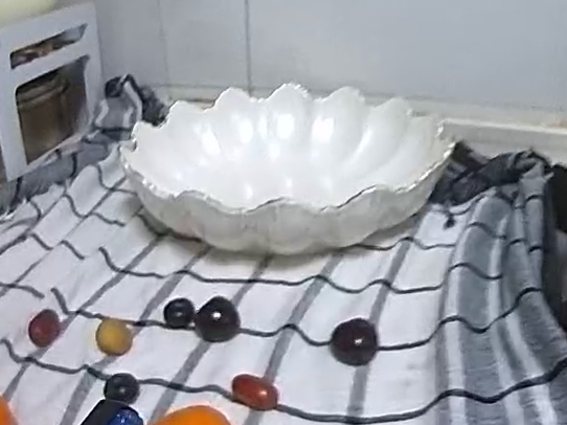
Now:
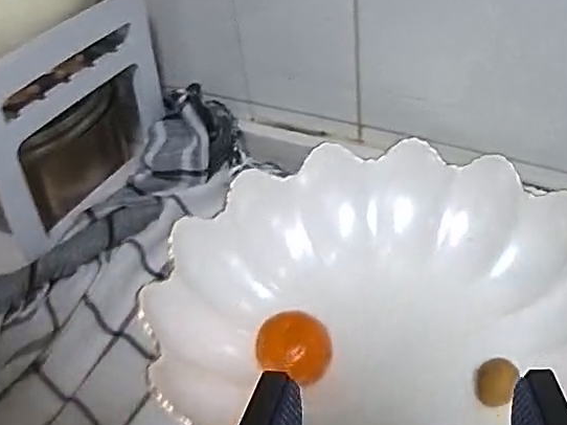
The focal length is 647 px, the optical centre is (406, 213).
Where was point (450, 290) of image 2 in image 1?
[323, 170]
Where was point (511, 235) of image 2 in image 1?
[362, 131]
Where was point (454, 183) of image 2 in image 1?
[320, 106]
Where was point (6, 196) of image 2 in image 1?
[3, 126]
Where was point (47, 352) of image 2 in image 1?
[36, 226]
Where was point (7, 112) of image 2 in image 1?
[13, 60]
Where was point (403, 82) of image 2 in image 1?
[279, 50]
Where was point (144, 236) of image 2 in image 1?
[102, 162]
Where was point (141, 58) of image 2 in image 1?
[92, 51]
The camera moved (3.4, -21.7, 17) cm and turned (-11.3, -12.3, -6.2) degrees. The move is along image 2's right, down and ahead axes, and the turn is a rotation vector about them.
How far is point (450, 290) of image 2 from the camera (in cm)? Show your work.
Match in image 1: (323, 170)
Lens distortion: small
Without the rotation = (323, 170) rotated by (11.3, 12.3, 6.2) degrees = (475, 37)
Shift in y = 37 - 290 = -253 px
Pixels from centre = 37 - 213 = -176 px
Depth = (focal length * move down - pixels from centre * move ahead) / shift = (647 * (-21.7) - (-176) * 17) / (-253) = (-14039.9 - (-2992)) / (-253) = -11047.9 / (-253) = 43.7 cm
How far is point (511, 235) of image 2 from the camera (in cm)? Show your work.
Match in image 1: (362, 131)
Lens distortion: small
Without the rotation = (362, 131) rotated by (11.3, 12.3, 6.2) degrees = (520, -2)
Shift in y = -2 - 235 = -237 px
Pixels from centre = -2 - 213 = -215 px
Depth = (focal length * move down - pixels from centre * move ahead) / shift = (647 * (-21.7) - (-215) * 17) / (-237) = (-14039.9 - (-3655)) / (-237) = -10384.9 / (-237) = 43.8 cm
